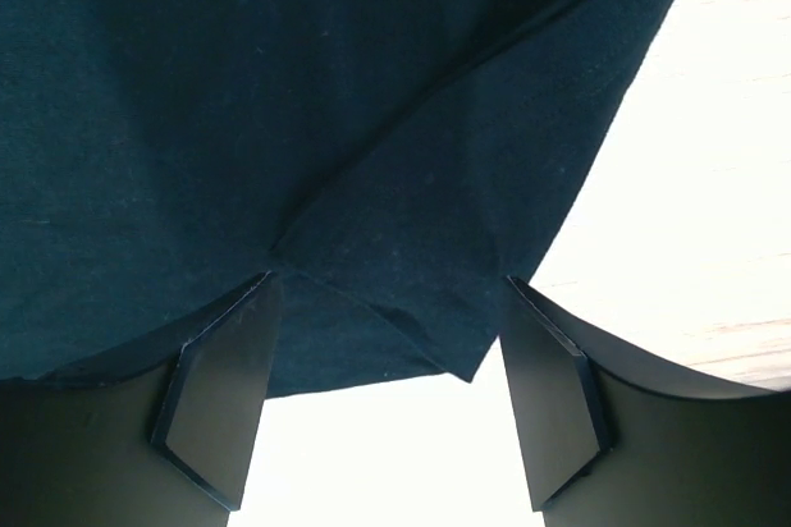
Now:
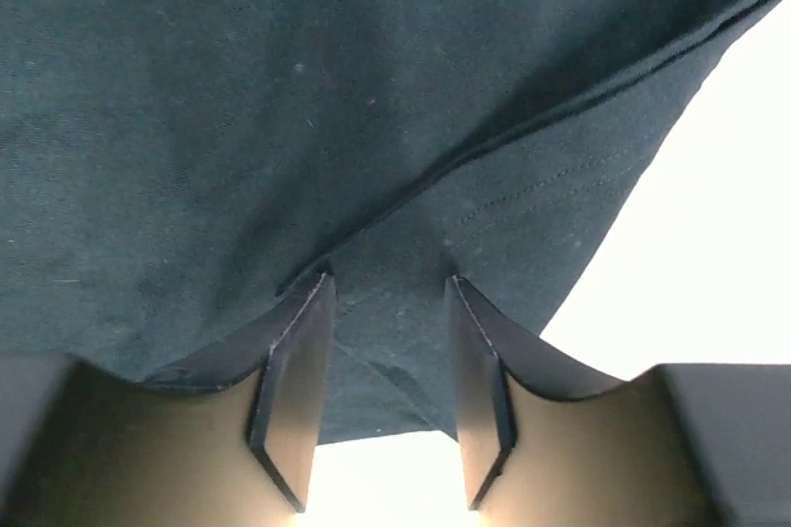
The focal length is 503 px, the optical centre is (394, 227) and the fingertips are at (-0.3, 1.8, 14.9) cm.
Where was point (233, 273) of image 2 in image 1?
[212, 217]
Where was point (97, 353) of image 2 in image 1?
[76, 296]
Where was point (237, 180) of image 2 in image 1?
[194, 115]
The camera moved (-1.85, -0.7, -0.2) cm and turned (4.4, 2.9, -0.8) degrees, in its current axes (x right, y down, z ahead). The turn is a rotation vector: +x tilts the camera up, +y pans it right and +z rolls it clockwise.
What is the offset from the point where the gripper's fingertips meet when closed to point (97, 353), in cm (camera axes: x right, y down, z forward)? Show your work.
Match in image 1: (76, 296)
Lens distortion: small
Without the rotation = (76, 296) rotated by (-4.4, -2.9, 0.8) degrees = (33, 334)
Shift in x = 33 − 97 = -64 px
Pixels from centre = 33 − 394 = -361 px
Depth = (focal length × move right − pixels from centre × move ahead) ÷ shift = (503 × (-1.85) − (-361) × (-0.2)) ÷ (-64) = (-930.55 − 72.2) ÷ (-64) = -1002.75 ÷ (-64) = 15.7 cm
Right of the camera = (x − centre x) × depth ÷ focal length = (97 − 394) × 15.7 ÷ 503 = -9.3 cm
Down from the camera = (y − centre y) × depth ÷ focal length = (353 − 227) × 15.7 ÷ 503 = 3.9 cm
Offset = (right, down, depth) − fingertips = (-9.3, 3.9, 15.7) − (-0.3, 1.8, 14.9) = (-9.0, 2.1, 0.8) cm
Between the fingers? no
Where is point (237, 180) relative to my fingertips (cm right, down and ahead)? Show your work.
Match in image 1: (194, 115)
Lens distortion: small
Without the rotation = (194, 115) rotated by (-4.4, -2.9, 0.8) degrees = (168, 150)
Shift in x = 168 − 237 = -69 px
Pixels from centre = 168 − 394 = -226 px
Depth = (focal length × move right − pixels from centre × move ahead) ÷ shift = (503 × (-1.85) − (-226) × (-0.2)) ÷ (-69) = (-930.55 − 45.2) ÷ (-69) = -975.75 ÷ (-69) = 14.1 cm
Right of the camera = (x − centre x) × depth ÷ focal length = (237 − 394) × 14.1 ÷ 503 = -4.4 cm
Down from the camera = (y − centre y) × depth ÷ focal length = (180 − 227) × 14.1 ÷ 503 = -1.3 cm
Offset = (right, down, depth) − fingertips = (-4.4, -1.3, 14.1) − (-0.3, 1.8, 14.9) = (-4.1, -3.1, -0.8) cm
Between the fingers? no
